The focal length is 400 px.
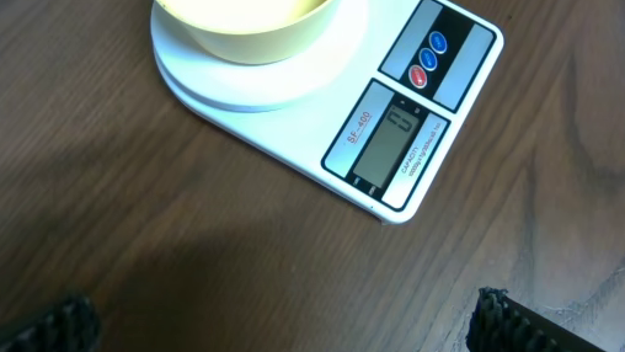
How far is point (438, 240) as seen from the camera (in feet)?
0.795

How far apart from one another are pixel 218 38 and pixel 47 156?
0.533 ft

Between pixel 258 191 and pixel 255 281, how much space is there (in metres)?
0.056

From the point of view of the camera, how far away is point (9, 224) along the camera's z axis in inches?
9.93

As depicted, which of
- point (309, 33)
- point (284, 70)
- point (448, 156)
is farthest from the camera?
point (448, 156)

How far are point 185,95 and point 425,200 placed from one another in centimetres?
16.4

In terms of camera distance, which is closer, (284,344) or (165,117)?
(284,344)

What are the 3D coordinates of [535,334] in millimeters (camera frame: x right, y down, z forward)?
(43, 30, 79)

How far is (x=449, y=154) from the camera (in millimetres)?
259

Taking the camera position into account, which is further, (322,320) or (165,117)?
(165,117)

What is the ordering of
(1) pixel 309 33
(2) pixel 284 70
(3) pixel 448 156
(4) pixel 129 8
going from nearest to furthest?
(1) pixel 309 33
(2) pixel 284 70
(3) pixel 448 156
(4) pixel 129 8

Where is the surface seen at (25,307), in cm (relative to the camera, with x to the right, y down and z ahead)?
(-17.9, 8.2, 23.5)

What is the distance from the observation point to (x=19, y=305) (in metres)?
0.235

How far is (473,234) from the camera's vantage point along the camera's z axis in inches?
9.57

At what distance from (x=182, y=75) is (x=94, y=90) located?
9.1cm

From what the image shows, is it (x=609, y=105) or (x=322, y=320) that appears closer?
(x=322, y=320)

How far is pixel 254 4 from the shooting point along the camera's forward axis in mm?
249

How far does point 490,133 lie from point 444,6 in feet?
0.295

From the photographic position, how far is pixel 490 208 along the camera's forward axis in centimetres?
24.8

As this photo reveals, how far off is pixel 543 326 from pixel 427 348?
0.522 ft

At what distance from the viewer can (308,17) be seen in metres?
0.197

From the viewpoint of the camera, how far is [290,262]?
0.786 ft

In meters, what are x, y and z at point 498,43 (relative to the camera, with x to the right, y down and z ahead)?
(0.121, -0.086, 0.268)
